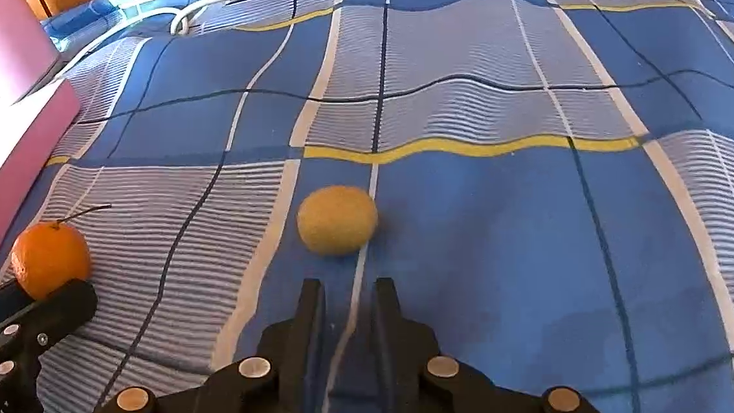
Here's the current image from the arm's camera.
- Before I pick it up, is the smaller pale yellow round fruit wider than 10 millimetres? Answer yes or no.
- Yes
